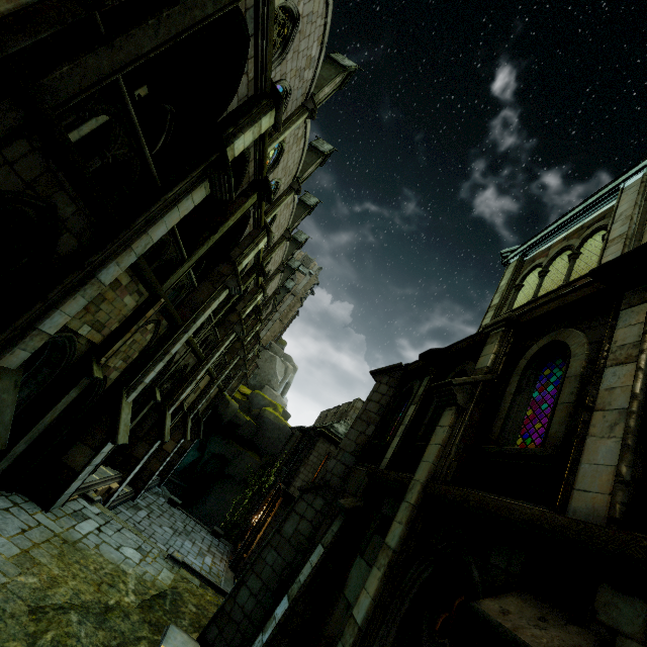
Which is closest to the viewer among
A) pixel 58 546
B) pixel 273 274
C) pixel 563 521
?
pixel 563 521

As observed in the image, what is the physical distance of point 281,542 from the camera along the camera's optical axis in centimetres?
878

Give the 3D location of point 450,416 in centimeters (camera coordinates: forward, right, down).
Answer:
(555, 218, 159)

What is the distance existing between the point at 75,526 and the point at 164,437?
6196mm

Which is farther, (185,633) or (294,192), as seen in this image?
(294,192)

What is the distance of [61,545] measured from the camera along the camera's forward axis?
8.64 m

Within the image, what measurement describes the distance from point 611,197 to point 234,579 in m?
24.3

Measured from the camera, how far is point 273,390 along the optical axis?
42.9 m

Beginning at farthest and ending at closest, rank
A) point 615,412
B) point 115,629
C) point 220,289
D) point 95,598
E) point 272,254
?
point 272,254
point 220,289
point 95,598
point 115,629
point 615,412

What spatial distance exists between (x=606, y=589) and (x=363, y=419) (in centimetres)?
782

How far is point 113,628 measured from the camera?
23.4 feet

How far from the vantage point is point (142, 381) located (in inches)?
446

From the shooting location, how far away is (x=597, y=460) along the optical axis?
3117 mm

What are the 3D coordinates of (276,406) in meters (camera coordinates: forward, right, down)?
(36.34, -5.28, 9.37)

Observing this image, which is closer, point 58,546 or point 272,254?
point 58,546

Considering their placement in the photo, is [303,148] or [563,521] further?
[303,148]

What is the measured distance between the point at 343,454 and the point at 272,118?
9.78 metres

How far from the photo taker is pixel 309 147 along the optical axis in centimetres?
2384

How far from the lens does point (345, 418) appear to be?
24344 millimetres

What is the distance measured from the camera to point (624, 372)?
345cm

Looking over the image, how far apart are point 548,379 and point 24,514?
515 inches

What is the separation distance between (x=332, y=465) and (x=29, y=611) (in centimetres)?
697

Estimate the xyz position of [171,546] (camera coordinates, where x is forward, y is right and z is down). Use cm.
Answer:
(1783, -838, 1228)
